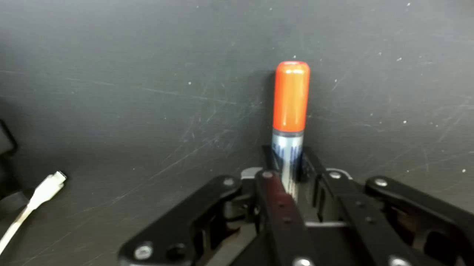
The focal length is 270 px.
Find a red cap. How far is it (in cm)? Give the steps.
Position in the image: (291, 97)
Edges: (287, 131), (293, 61)
Span in pixels = √((293 − 287)² + (131 − 61)²) = 70 px
Actual span ≈ 3.8 cm
Depth = focal length × actual span ÷ span in pixels = 270 × 3.8 ÷ 70 = 14.7 cm
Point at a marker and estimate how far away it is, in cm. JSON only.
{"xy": [289, 126], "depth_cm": 15.1}
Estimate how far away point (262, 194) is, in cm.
10.5
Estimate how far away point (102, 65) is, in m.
0.166
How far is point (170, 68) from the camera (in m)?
0.165
